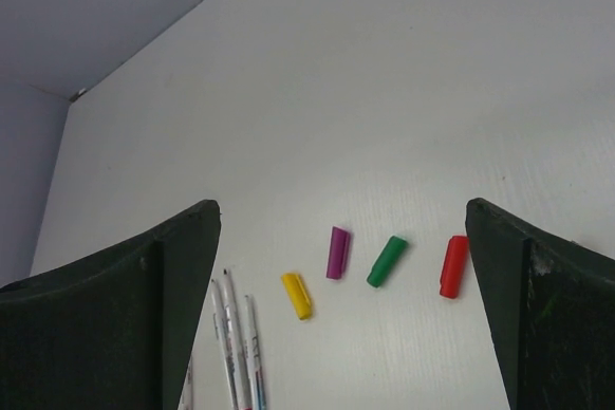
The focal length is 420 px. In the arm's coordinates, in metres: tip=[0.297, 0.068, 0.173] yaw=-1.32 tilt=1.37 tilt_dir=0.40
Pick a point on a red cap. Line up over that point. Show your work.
Red cap: at (459, 243)
Going straight down, the gripper lands at: (495, 269)
Offset right in the image ≈ -0.019 m
Offset up in the image ≈ 0.018 m
Image right, in the arm's axes = (cos(yaw), sin(yaw)) = (cos(-1.32), sin(-1.32)) = (0.248, -0.969)
Image up, in the arm's axes = (-sin(yaw), cos(yaw)) = (0.969, 0.248)
Move = offset right × image right + offset up × image up = -0.019 × (0.248, -0.969) + 0.018 × (0.969, 0.248) = (0.013, 0.023) m
New position = tip + move = (0.297, 0.068) + (0.013, 0.023) = (0.310, 0.091) m
Distance to move = √(0.013² + 0.023²) = 0.026 m
Lined up already (within 0.02 m)? 0.026 ≥ 0.02, so no
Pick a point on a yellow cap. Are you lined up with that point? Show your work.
Yellow cap: at (292, 280)
Going straight down, the gripper lands at: (495, 269)
Offset right in the image ≈ -0.168 m
Offset up in the image ≈ 0.008 m (measured in the arm's xy plane; from this camera angle, the point appears below the landing spot)
Image right, in the arm's axes = (cos(yaw), sin(yaw)) = (cos(-1.32), sin(-1.32)) = (0.248, -0.969)
Image up, in the arm's axes = (-sin(yaw), cos(yaw)) = (0.969, 0.248)
Move = offset right × image right + offset up × image up = -0.168 × (0.248, -0.969) + 0.008 × (0.969, 0.248) = (-0.034, 0.165) m
New position = tip + move = (0.297, 0.068) + (-0.034, 0.165) = (0.263, 0.233) m
Distance to move = √((-0.034)² + 0.165²) = 0.168 m
Lined up (within 0.02 m)? 0.168 ≥ 0.02, so no
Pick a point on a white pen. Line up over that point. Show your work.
White pen: at (219, 316)
Going straight down, the gripper lands at: (495, 269)
Offset right in the image ≈ -0.261 m
Offset up in the image ≈ -0.017 m
Image right, in the arm's axes = (cos(yaw), sin(yaw)) = (cos(-1.32), sin(-1.32)) = (0.248, -0.969)
Image up, in the arm's axes = (-sin(yaw), cos(yaw)) = (0.969, 0.248)
Move = offset right × image right + offset up × image up = -0.261 × (0.248, -0.969) + (-0.017) × (0.969, 0.248) = (-0.081, 0.249) m
New position = tip + move = (0.297, 0.068) + (-0.081, 0.249) = (0.216, 0.317) m
Distance to move = √((-0.081)² + 0.249²) = 0.262 m
Lined up already (within 0.02 m)? 0.262 ≥ 0.02, so no
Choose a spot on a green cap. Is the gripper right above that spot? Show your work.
Green cap: at (395, 247)
Going straight down, the gripper lands at: (495, 269)
Offset right in the image ≈ -0.067 m
Offset up in the image ≈ 0.022 m
Image right, in the arm's axes = (cos(yaw), sin(yaw)) = (cos(-1.32), sin(-1.32)) = (0.248, -0.969)
Image up, in the arm's axes = (-sin(yaw), cos(yaw)) = (0.969, 0.248)
Move = offset right × image right + offset up × image up = -0.067 × (0.248, -0.969) + 0.022 × (0.969, 0.248) = (0.005, 0.070) m
New position = tip + move = (0.297, 0.068) + (0.005, 0.070) = (0.302, 0.138) m
Distance to move = √(0.005² + 0.070²) = 0.070 m
Lined up (within 0.02 m)? 0.070 ≥ 0.02, so no
